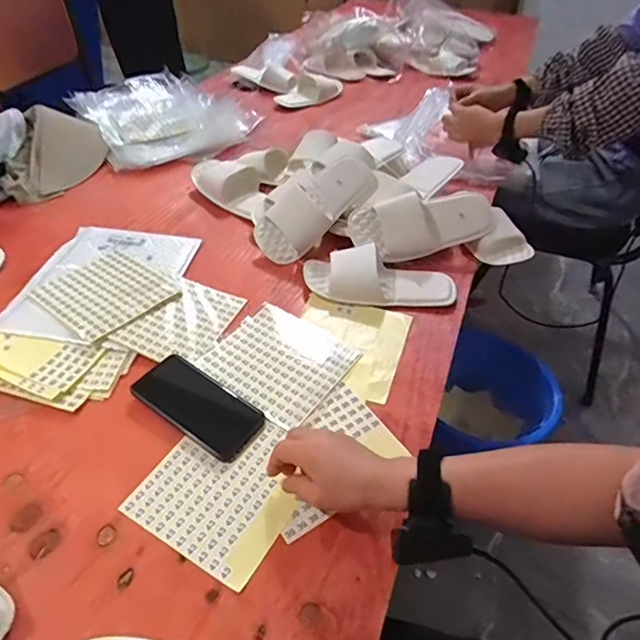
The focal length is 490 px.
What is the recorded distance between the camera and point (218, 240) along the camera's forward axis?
868 mm

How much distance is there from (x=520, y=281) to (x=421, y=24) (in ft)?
3.19

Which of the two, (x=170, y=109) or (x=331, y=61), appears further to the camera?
(x=331, y=61)

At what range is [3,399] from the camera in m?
0.60

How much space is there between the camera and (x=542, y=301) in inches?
59.44

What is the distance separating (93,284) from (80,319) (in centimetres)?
8.1

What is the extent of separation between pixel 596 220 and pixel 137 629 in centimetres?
110.1

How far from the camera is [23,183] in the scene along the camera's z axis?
0.95m

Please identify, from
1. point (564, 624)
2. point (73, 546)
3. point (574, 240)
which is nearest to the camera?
point (73, 546)

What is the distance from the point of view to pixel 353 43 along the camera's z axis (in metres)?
1.53

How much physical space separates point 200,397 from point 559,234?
0.86 m

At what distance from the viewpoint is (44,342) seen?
0.66m

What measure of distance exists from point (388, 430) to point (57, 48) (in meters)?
1.70

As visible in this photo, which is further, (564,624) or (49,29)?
(49,29)

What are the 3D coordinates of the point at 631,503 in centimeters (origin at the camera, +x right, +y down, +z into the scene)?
(22.9, 13.5, 36.0)

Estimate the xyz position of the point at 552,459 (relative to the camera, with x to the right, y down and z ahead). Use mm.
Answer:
(198, 119, 417)

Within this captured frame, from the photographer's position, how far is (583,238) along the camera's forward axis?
1.07 metres

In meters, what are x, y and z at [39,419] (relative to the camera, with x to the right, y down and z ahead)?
(-0.331, 0.117, 0.583)

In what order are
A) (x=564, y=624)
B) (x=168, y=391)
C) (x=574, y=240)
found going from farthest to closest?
(x=574, y=240) → (x=564, y=624) → (x=168, y=391)

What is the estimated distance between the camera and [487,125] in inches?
41.93

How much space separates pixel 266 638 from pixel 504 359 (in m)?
0.78

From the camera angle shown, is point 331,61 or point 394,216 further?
point 331,61

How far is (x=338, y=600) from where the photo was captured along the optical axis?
0.45m
